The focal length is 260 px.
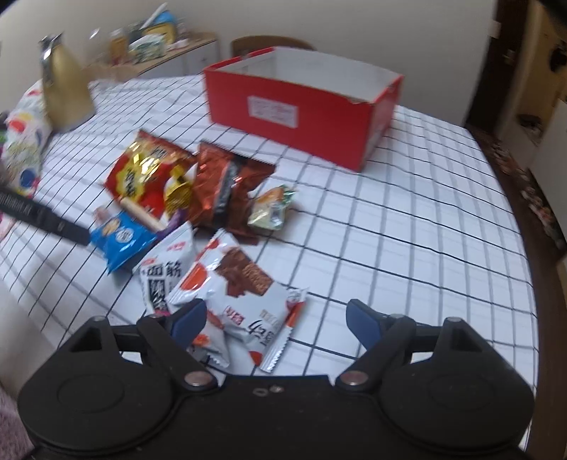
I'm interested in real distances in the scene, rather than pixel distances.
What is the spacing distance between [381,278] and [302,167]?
186 millimetres

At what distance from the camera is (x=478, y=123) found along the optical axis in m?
2.065

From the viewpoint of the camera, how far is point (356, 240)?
273 mm

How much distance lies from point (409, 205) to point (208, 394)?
325 millimetres

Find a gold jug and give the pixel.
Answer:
(63, 92)

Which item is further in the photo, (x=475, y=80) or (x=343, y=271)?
(x=475, y=80)

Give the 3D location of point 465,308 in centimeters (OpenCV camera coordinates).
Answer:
(19.6, 7.1, 21.8)

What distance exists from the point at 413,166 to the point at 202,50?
1.124 metres

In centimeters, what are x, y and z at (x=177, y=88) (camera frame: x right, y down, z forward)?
(-26.3, -39.7, 56.7)

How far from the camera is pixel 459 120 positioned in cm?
98.8

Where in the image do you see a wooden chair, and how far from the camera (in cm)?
(269,42), 96.7 cm

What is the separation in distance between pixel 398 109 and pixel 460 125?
0.873 metres

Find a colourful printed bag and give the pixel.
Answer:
(24, 148)

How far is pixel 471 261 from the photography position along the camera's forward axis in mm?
254

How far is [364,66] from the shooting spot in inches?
15.42

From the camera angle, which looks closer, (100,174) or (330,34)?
(100,174)

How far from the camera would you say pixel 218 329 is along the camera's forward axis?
19.4cm

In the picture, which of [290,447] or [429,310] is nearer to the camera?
[290,447]

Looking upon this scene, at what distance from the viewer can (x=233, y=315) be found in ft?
0.603

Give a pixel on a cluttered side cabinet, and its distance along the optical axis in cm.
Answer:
[159, 46], 75.1 cm

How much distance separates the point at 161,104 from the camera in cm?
49.3
